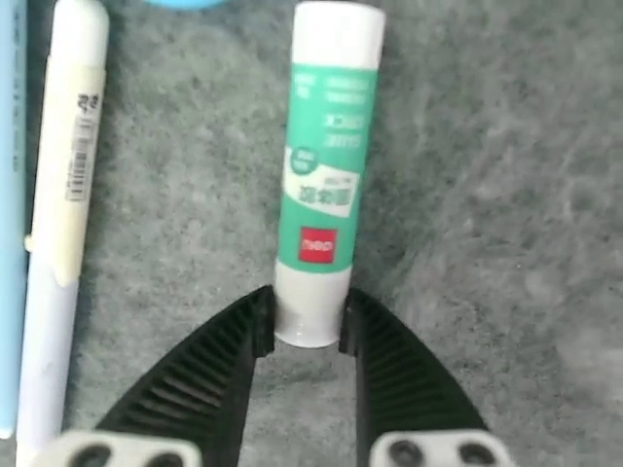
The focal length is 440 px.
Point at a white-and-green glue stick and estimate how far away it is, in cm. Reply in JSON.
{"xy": [326, 174], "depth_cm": 10.1}
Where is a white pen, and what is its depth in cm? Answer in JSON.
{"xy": [66, 194], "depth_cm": 11.1}
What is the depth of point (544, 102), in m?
0.112
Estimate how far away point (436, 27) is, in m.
0.106
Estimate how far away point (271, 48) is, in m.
0.109
